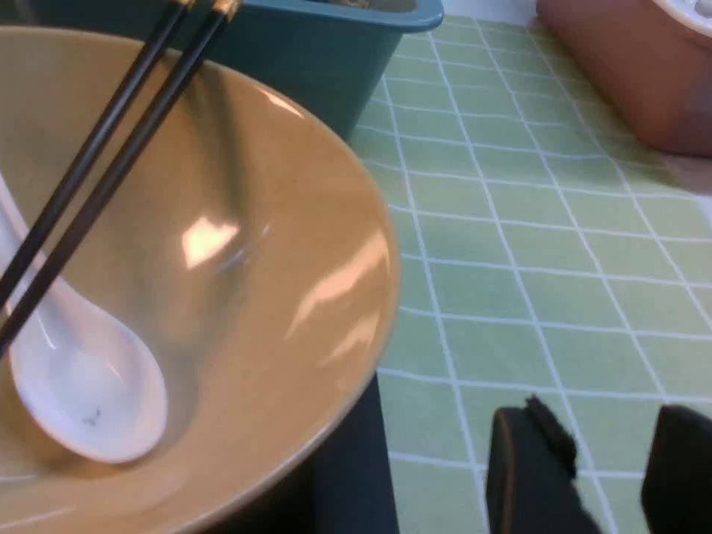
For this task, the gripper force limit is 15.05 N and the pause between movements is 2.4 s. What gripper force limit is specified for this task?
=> 15.05 N
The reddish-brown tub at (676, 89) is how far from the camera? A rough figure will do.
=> 0.45 meters
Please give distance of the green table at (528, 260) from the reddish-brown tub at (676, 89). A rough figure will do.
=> 0.18 meters
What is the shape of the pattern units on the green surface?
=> The pattern units on the green surface are four-sided, formed by a grid of white lines.
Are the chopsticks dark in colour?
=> Yes, they are dark.
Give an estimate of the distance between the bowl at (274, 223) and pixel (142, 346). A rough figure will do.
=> 0.07 meters
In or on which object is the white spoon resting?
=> In the tan bowl
